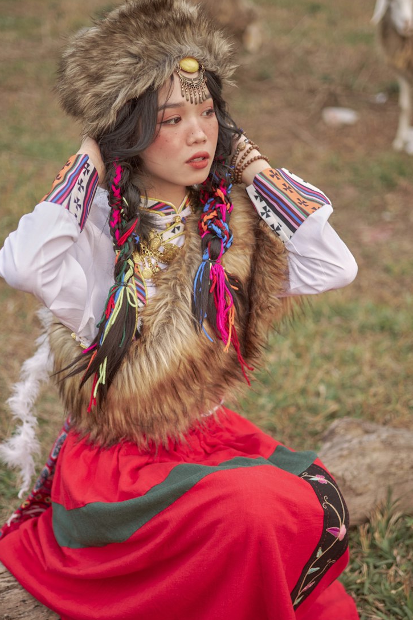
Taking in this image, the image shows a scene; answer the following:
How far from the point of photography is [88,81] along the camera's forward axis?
204cm

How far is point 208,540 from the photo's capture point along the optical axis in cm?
193

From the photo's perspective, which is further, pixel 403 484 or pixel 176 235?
pixel 403 484

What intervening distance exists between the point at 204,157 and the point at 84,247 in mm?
465

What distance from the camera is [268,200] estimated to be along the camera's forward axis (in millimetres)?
2202

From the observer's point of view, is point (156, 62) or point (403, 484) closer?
point (156, 62)

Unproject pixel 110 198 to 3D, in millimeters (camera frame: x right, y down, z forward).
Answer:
(-292, -340, 2084)

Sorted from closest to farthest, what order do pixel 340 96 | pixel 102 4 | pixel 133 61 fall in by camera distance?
pixel 133 61, pixel 340 96, pixel 102 4

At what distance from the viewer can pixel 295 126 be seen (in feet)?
23.8

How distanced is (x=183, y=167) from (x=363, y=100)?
648cm

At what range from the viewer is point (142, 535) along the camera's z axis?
1.99m

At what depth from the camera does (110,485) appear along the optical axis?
2.12 metres

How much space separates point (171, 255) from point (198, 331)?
0.27 m

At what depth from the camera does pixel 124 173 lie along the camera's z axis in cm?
207

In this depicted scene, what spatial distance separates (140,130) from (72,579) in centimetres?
142

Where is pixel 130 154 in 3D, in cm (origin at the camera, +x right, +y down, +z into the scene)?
(-23, -46, 203)

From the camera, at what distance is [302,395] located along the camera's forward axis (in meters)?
3.73

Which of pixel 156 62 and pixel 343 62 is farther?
pixel 343 62

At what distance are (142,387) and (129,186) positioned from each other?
24.3 inches

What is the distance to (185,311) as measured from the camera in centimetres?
213

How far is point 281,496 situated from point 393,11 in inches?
226

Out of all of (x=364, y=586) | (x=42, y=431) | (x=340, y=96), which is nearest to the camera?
(x=364, y=586)

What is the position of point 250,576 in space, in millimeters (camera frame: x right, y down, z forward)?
(124, 755, 1931)
